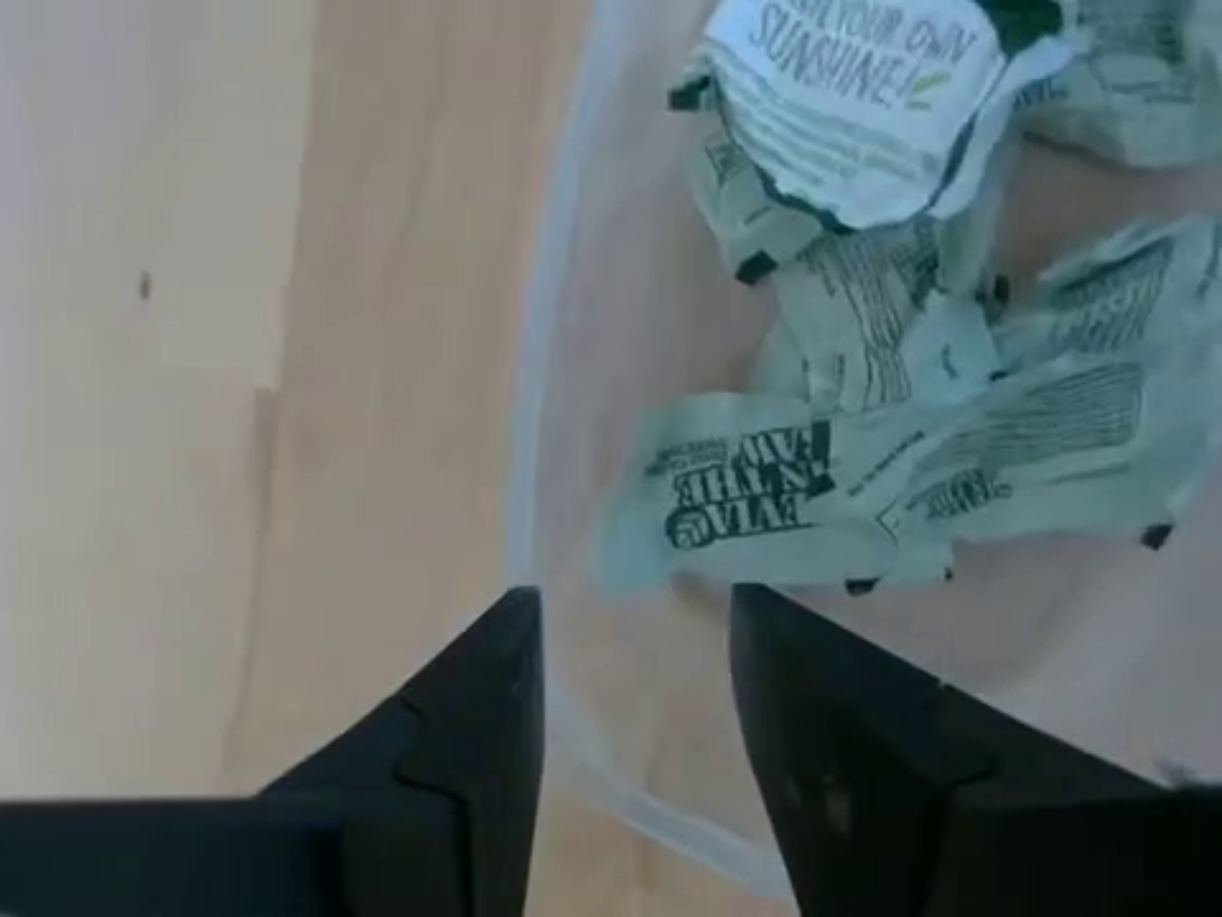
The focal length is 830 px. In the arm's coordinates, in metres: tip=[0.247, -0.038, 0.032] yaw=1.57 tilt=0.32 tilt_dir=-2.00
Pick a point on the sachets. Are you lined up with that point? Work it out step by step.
Sachets: at (930, 444)
Going straight down, the gripper lands at: (667, 543)
Gap right in the image: about 0.039 m
Gap up in the image: about 0.019 m
Image right, in the arm's axes = (cos(yaw), sin(yaw)) = (cos(1.57), sin(1.57)) = (0.001, 1.000)
Image up, in the arm's axes = (-sin(yaw), cos(yaw)) = (-1.000, 0.001)
Move = gap right * image right + gap up * image up = 0.039 * (0.001, 1.000) + 0.019 * (-1.000, 0.001) = (-0.019, 0.039) m
Target = tip + move = (0.247, -0.038) + (-0.019, 0.039) = (0.228, 0.001) m
Distance to move = sqrt((-0.019)^2 + 0.039^2) = 0.043 m
Lined up (within 0.02 m)? 0.043 >= 0.02, so no
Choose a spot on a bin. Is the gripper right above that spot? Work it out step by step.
Bin: at (543, 383)
Going straight down, the gripper lands at: (667, 543)
Gap right in the image: about -0.026 m
Gap up in the image: about 0.025 m
Image right, in the arm's axes = (cos(yaw), sin(yaw)) = (cos(1.57), sin(1.57)) = (0.001, 1.000)
Image up, in the arm's axes = (-sin(yaw), cos(yaw)) = (-1.000, 0.001)
Move = gap right * image right + gap up * image up = -0.026 * (0.001, 1.000) + 0.025 * (-1.000, 0.001) = (-0.025, -0.026) m
Target = tip + move = (0.247, -0.038) + (-0.025, -0.026) = (0.222, -0.064) m
Distance to move = sqrt((-0.025)^2 + (-0.026)^2) = 0.036 m
Lined up (within 0.02 m)? 0.036 >= 0.02, so no
